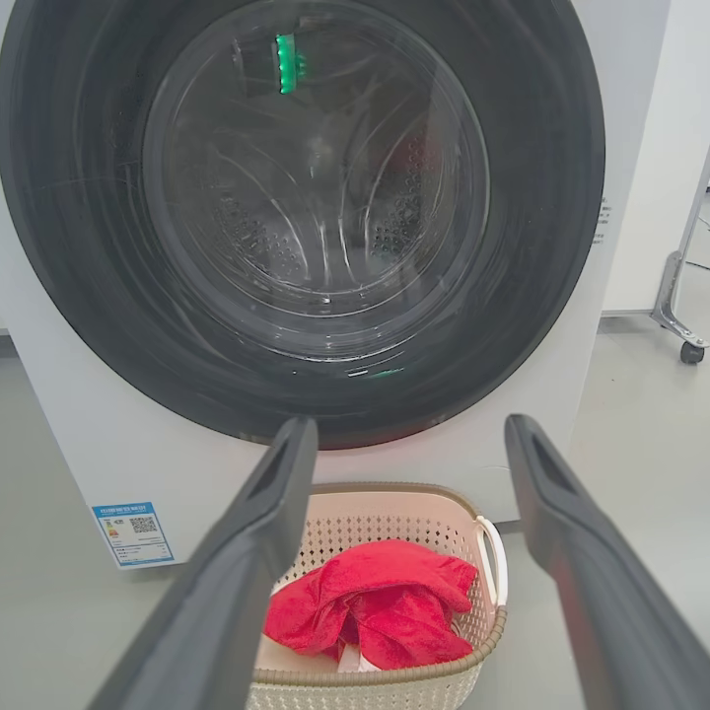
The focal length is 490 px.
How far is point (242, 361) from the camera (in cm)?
44.6
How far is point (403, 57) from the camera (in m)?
0.38
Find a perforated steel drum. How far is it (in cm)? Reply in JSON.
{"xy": [322, 227], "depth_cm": 46.1}
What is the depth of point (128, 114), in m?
0.36
